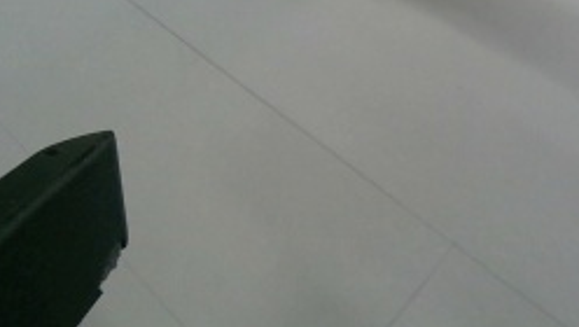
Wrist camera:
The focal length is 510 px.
Measure how far the surface at x=40, y=31 and the surface at x=335, y=209 are from each other. In inches, please.
7.6 in.
How far away does the surface at x=255, y=220 sit from the point where this was shot (inches)?
8.5 in.
How far back from the lens is the surface at x=335, y=209 (inches)?
8.4 in.
Depth to the surface at x=412, y=218, please. In inches, please.
8.2 in.
Is the surface at x=370, y=223 nearer the camera than the surface at x=40, y=31, or is it the reverse?
The surface at x=370, y=223.
Could you check if the surface at x=575, y=174 is closer to the camera than 10 in? Yes or no?
Yes.
Need depth of the surface at x=533, y=85 from the camera. In inches, please.
9.1 in.
What's the as-the-crow-flies distance from the surface at x=575, y=174 to the surface at x=412, y=218 (inches)?
2.9 in.
